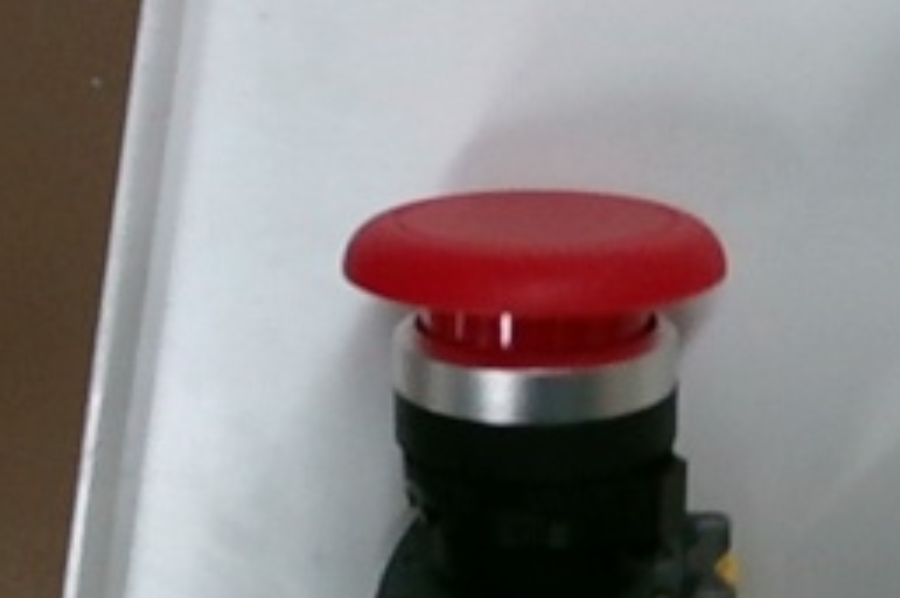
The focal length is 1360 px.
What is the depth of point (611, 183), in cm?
16.8
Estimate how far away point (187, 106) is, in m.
0.167
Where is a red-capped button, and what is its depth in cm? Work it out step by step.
Pixel: (520, 274)
Opposite edges: (351, 276), (719, 276)
Size in the image = 719 - 351 = 368 px
Actual size ~ 3.8 cm
Distance = focal length * actual size / size in the image = 1360 * 3.8 / 368 = 14.0 cm
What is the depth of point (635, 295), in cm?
13.5
